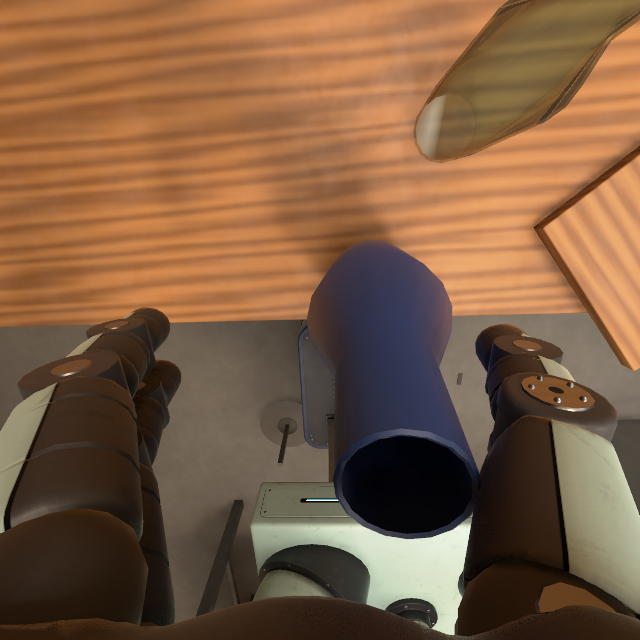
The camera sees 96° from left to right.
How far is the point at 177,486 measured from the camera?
5.286ft

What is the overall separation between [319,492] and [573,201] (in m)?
0.53

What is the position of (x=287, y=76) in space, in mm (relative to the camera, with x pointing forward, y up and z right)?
(292, 247, -33)

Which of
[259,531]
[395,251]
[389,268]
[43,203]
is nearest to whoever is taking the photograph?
[389,268]

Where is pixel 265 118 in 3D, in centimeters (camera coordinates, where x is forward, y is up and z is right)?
(30.4, 21.4, -5.8)

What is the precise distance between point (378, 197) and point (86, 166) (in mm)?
332

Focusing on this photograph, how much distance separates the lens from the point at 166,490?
1.62 metres

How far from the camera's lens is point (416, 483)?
0.09 m

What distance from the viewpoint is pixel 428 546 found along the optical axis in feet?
1.43

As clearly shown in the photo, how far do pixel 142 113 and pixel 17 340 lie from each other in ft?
5.31

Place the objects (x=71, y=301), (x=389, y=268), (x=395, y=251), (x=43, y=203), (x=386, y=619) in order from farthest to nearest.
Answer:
(x=71, y=301), (x=43, y=203), (x=395, y=251), (x=389, y=268), (x=386, y=619)

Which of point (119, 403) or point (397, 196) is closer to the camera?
point (119, 403)

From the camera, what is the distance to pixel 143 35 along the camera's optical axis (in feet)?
0.93

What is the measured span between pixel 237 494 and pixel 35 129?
1776mm

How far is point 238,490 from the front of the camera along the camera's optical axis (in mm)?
1609

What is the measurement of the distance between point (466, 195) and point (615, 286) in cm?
20.7

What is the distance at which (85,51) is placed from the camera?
0.29 m

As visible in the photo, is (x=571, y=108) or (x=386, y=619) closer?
(x=386, y=619)

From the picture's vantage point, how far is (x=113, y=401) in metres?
0.07

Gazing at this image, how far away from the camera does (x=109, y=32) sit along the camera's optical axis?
284 millimetres

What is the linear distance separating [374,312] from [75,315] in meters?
0.44

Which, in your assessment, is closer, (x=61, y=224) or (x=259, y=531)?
(x=61, y=224)

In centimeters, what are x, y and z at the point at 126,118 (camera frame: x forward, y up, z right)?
(30.8, 21.6, -20.7)
